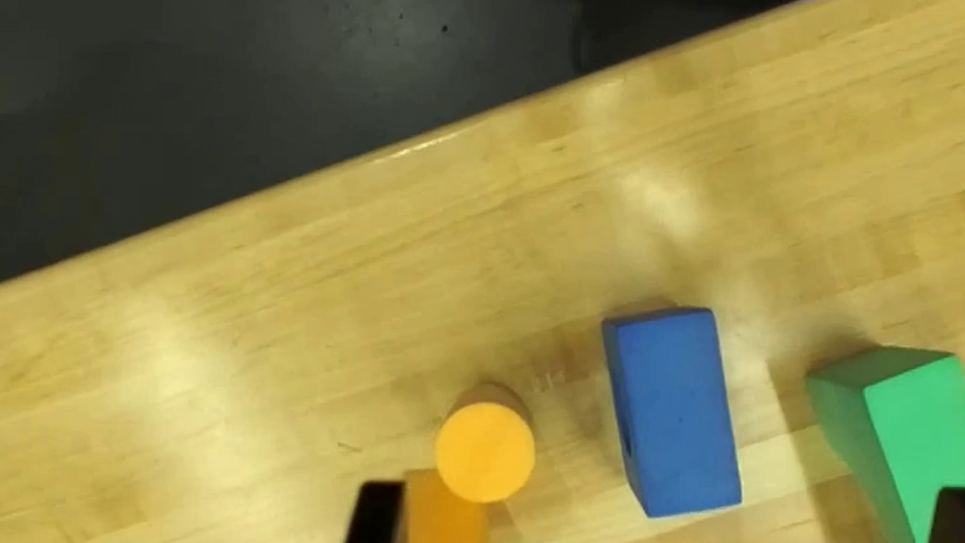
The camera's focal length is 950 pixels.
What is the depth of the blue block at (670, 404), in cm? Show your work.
Real size ≈ 7.6 cm
Edge pixels: (656, 312), (688, 513)
Size in the image = √((688 - 656)² + (513 - 312)²) = 204 px
Distance = focal length × real size / size in the image = 950 × 7.6 / 204 = 35.4 cm
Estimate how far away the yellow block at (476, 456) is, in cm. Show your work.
Real size ≈ 4.1 cm
Edge pixels: (448, 485), (525, 408)
Size in the image = √((525 - 448)² + (485 - 408)²) = 109 px
Distance = focal length × real size / size in the image = 950 × 4.1 / 109 = 35.7 cm
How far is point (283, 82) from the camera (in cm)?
143.2
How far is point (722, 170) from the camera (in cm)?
41.5
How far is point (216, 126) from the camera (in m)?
1.444
